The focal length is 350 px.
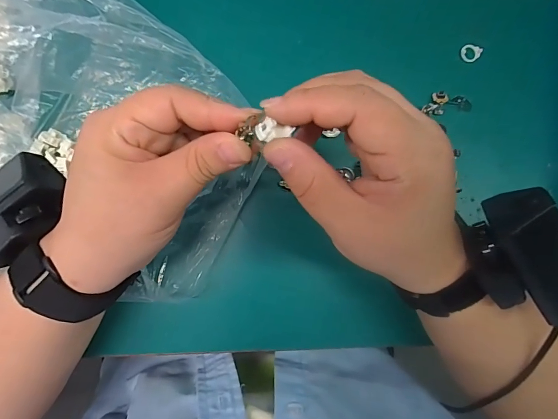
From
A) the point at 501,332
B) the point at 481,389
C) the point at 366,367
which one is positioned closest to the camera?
the point at 501,332

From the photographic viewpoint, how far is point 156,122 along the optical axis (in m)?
0.164

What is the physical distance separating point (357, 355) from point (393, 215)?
0.212 meters

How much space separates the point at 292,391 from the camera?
9.52 inches

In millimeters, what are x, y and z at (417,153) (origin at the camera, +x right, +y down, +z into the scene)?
(55, -22, 139)

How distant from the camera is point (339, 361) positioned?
1.000ft

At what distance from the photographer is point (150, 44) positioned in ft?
0.675

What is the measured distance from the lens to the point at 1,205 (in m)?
0.178

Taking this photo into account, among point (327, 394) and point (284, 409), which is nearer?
point (284, 409)

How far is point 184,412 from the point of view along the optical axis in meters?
0.224

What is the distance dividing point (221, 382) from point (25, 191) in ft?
0.577

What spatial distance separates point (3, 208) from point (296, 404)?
0.206 metres

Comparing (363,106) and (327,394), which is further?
(327,394)

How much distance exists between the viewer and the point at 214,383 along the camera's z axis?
0.826 feet

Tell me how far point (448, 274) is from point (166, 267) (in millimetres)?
193

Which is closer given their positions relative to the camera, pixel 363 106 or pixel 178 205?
pixel 363 106

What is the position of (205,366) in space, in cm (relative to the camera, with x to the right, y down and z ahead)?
(-5.9, 12.5, 28.1)

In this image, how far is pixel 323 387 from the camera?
0.258 meters

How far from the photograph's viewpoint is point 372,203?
0.160m

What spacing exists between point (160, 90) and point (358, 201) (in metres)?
0.104

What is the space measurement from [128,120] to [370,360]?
11.18 inches

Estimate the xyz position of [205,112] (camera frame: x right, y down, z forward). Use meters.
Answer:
(-0.034, -0.045, 0.164)

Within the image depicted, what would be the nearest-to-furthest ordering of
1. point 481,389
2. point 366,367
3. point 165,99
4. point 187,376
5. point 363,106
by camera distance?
point 363,106
point 165,99
point 481,389
point 187,376
point 366,367
